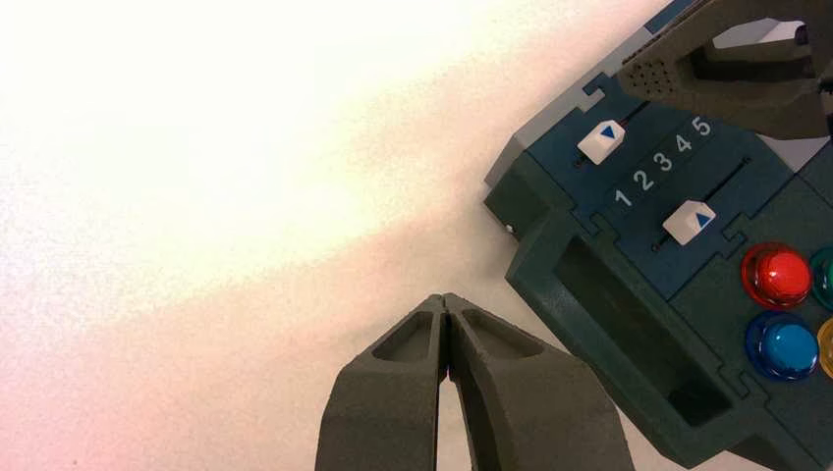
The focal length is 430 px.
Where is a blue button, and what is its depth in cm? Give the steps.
Position in the image: (782, 345)
Edges: (780, 380), (784, 313)
Apparent size = √((784 − 780)² + (380 − 313)²) = 67 px
Actual size ≈ 3.1 cm
Distance = focal length × actual size / apparent size = 430 × 3.1 / 67 = 19.9 cm
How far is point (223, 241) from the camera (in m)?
0.28
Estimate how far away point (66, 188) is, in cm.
28.8
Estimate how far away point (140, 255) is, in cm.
28.2
